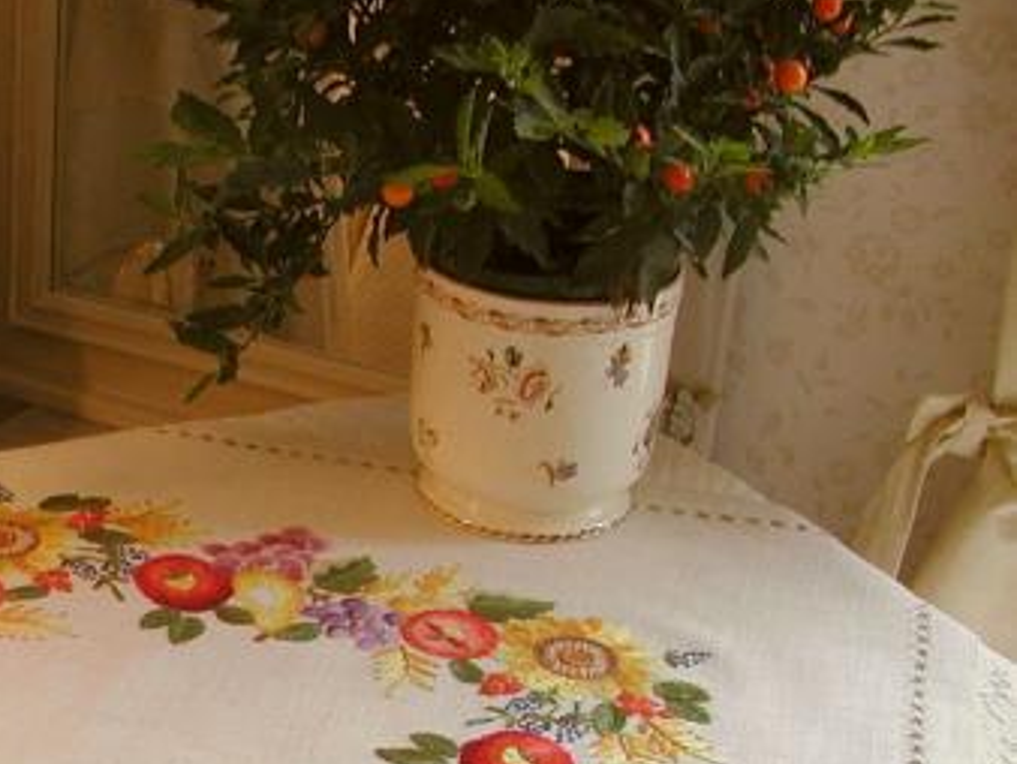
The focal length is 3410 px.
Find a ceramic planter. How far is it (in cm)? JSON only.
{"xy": [537, 407], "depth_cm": 178.7}
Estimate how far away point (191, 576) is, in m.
1.799
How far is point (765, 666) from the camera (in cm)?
171.7
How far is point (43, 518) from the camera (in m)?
1.853
